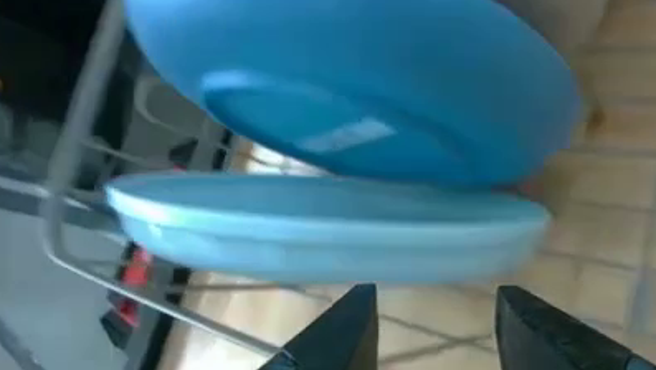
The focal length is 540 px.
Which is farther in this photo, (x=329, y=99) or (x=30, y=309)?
(x=30, y=309)

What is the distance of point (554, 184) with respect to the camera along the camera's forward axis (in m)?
0.272

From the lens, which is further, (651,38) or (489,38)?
(651,38)

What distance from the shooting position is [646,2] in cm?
26.7

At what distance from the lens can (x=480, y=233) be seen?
165 mm

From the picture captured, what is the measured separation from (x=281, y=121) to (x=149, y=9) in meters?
0.057

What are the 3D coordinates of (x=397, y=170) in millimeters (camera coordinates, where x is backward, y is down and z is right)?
(-224, -6, 30)

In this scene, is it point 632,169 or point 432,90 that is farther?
point 632,169

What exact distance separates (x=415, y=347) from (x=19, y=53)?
216.8 cm

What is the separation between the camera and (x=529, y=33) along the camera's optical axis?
0.165 m

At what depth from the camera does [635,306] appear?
23.1 centimetres

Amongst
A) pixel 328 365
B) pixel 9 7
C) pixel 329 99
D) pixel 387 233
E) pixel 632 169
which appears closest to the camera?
pixel 328 365

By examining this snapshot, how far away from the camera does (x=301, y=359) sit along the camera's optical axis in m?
0.072

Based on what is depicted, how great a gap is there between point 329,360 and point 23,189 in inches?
87.26

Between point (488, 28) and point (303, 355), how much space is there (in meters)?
0.123

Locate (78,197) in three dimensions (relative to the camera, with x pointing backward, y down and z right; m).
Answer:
(-2.235, 0.053, -0.977)

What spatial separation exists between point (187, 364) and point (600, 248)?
308 mm

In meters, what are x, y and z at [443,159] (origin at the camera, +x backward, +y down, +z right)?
(-0.202, -0.010, 0.044)

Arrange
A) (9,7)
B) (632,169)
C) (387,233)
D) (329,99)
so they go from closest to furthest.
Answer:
(387,233) → (329,99) → (632,169) → (9,7)

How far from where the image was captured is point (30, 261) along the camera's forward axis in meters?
2.481

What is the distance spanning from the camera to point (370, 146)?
0.685ft

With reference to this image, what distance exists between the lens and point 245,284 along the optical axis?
0.396 meters

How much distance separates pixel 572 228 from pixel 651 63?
0.093 metres
